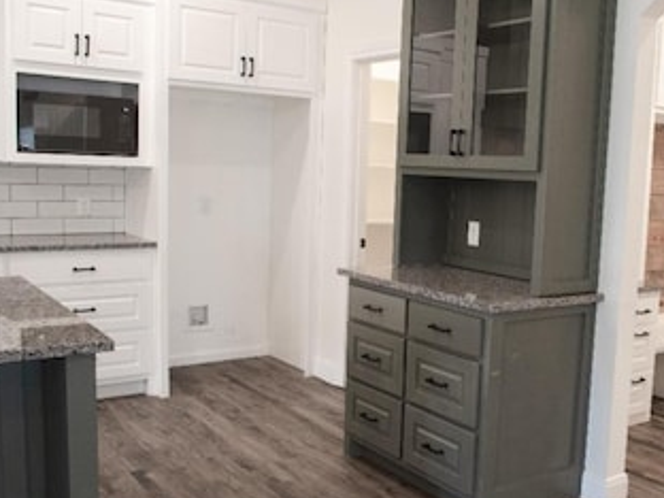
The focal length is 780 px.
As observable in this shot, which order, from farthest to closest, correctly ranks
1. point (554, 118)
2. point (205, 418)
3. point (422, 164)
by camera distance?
point (205, 418)
point (422, 164)
point (554, 118)

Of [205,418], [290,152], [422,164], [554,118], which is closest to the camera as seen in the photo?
[554,118]

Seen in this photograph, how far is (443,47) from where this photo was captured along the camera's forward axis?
11.5ft

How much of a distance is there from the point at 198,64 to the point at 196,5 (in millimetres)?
343

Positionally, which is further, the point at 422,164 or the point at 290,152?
the point at 290,152

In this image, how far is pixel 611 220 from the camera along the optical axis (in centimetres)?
319

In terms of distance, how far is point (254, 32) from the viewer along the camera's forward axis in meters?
4.95

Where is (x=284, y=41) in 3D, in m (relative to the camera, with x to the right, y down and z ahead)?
(-0.28, -1.30, 5.04)

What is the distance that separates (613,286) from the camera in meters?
3.19

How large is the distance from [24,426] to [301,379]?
2917mm

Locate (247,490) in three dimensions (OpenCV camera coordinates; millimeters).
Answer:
(-357, 1069, 3520)

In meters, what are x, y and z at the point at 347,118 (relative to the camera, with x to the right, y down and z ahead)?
(0.12, -0.82, 4.92)

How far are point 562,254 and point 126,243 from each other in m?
2.65

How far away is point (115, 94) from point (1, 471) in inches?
109

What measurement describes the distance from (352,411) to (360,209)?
5.01 ft

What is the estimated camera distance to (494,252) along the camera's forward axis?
369cm

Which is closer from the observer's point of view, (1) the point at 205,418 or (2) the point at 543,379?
(2) the point at 543,379

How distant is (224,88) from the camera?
194 inches

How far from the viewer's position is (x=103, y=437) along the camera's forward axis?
13.8 ft

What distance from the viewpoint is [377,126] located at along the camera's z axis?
568 centimetres

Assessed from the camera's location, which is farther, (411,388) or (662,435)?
(662,435)

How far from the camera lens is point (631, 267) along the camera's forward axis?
3.17 meters

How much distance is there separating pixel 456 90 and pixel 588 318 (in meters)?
1.16
